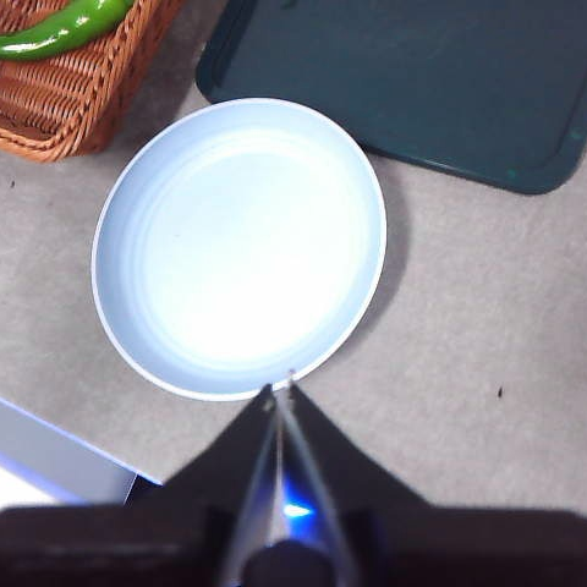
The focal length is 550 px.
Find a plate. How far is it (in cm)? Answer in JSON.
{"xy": [239, 256], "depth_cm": 37.2}
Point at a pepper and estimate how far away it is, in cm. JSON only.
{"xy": [81, 21], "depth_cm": 42.0}
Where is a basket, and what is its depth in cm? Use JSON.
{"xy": [51, 109], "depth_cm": 44.1}
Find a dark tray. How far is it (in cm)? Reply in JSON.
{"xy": [483, 91], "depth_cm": 34.7}
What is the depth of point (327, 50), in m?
0.39
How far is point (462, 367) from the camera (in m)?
0.31
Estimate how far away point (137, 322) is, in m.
0.38
